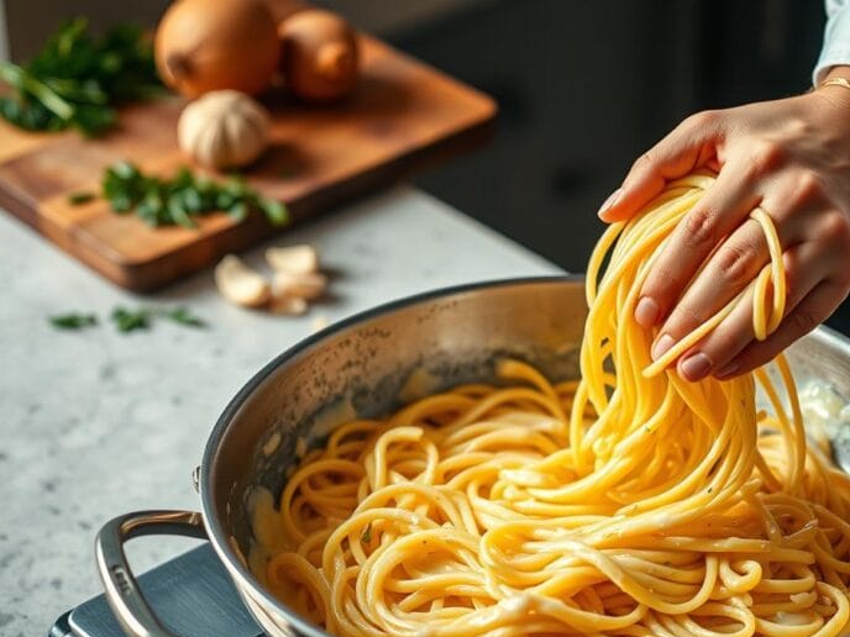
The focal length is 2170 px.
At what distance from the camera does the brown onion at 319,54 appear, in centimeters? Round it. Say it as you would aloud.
One hundred twenty-eight centimetres

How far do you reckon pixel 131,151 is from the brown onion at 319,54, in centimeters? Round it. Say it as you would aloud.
Twelve centimetres

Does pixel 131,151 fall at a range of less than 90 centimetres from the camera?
No

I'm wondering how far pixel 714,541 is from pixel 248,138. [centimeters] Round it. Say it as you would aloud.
Forty-five centimetres

